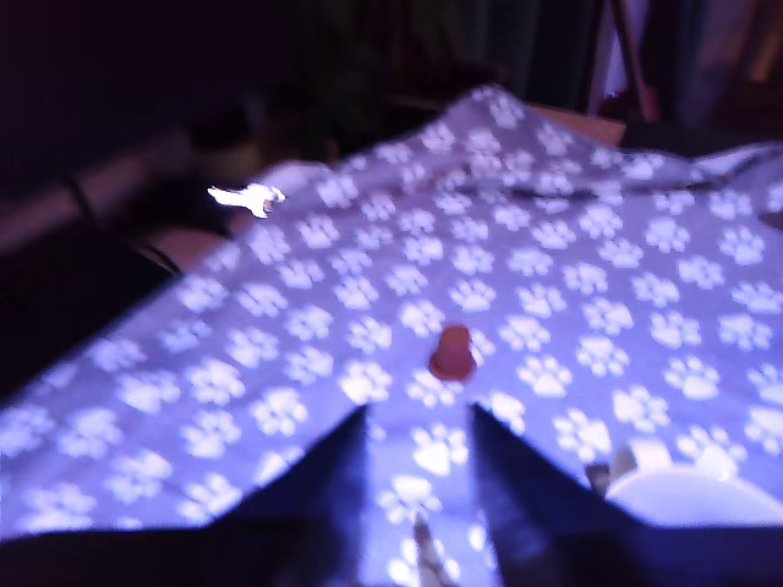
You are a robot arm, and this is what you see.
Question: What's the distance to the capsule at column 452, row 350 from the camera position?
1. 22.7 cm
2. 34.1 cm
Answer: 2. 34.1 cm

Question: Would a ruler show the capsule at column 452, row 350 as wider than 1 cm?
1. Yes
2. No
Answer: 1. Yes

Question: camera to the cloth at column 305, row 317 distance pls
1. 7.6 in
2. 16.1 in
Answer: 2. 16.1 in

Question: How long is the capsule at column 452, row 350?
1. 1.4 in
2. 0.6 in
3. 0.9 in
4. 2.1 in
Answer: 1. 1.4 in

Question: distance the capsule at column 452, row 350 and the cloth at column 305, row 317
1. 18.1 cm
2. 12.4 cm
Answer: 2. 12.4 cm

